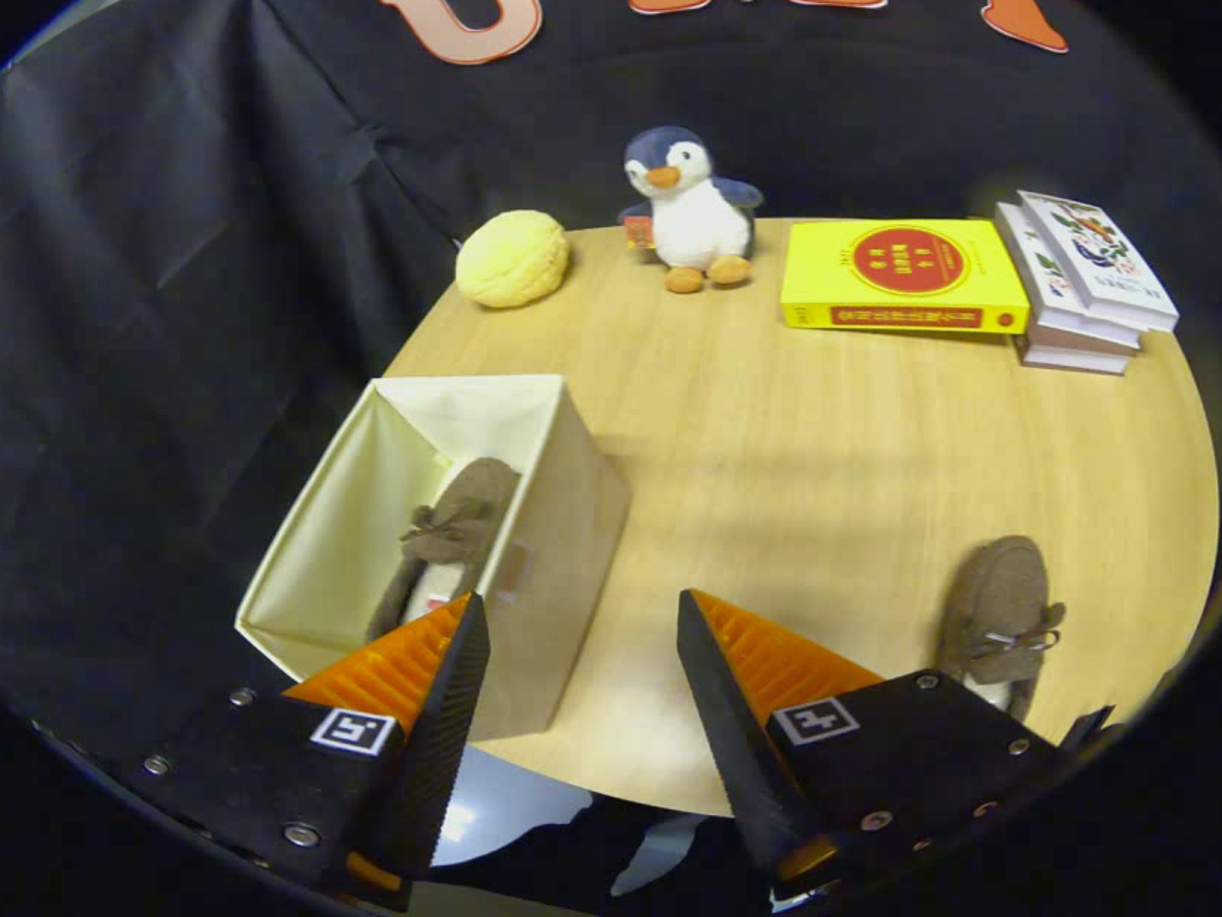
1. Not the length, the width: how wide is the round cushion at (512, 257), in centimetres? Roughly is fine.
My estimate is 16 centimetres.
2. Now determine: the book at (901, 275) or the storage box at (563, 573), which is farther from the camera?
That's the book.
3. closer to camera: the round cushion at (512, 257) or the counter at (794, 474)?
Going with the counter.
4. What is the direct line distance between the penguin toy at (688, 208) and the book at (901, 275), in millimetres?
Just about 261 millimetres.
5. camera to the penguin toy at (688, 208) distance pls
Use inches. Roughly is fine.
Estimated at 21 inches.
